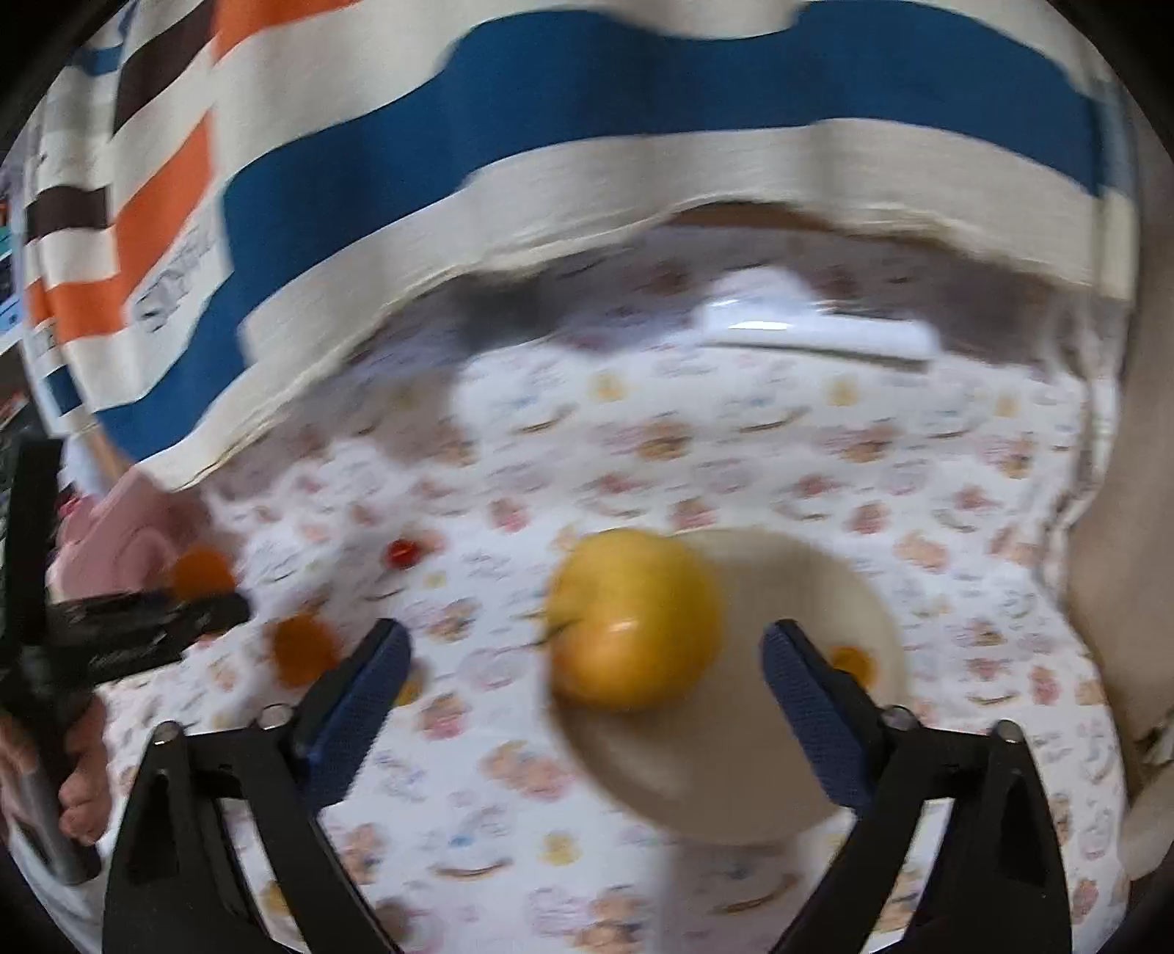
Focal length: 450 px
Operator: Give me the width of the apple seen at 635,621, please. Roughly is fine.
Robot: 8cm.
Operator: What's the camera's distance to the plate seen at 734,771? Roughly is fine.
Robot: 18cm.
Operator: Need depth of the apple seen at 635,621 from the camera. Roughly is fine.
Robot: 17cm.
